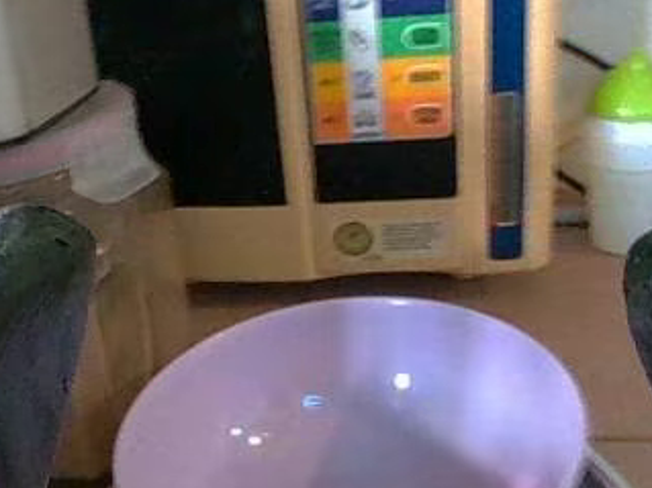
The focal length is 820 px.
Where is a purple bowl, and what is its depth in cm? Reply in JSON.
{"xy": [348, 474], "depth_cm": 30.3}
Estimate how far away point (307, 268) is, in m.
0.439
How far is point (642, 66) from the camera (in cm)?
45.8
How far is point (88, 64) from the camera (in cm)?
33.7
